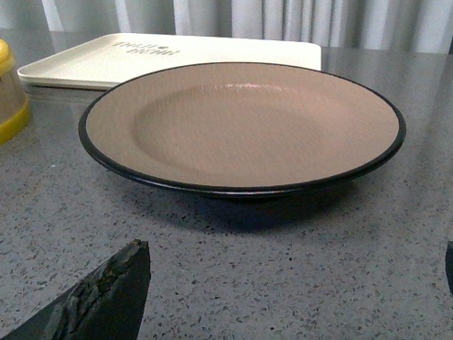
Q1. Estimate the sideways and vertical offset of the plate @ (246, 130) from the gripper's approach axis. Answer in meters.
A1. left: 0.020 meters / down: 0.052 meters

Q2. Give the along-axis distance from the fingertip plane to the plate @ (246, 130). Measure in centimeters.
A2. roughly 19.8 centimeters

